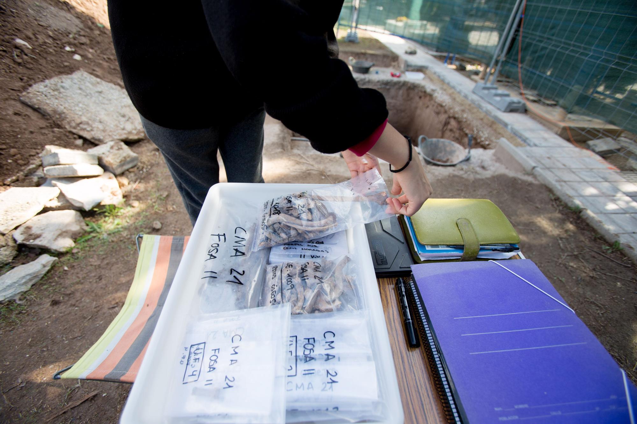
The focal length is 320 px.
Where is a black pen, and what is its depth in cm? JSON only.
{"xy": [406, 314], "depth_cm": 53.0}
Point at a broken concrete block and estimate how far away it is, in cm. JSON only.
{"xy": [87, 107], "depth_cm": 146.4}
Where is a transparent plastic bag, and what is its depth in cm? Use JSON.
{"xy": [322, 211], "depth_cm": 57.5}
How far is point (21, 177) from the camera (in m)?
1.22
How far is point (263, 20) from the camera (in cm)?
36.1
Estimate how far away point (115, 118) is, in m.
1.53
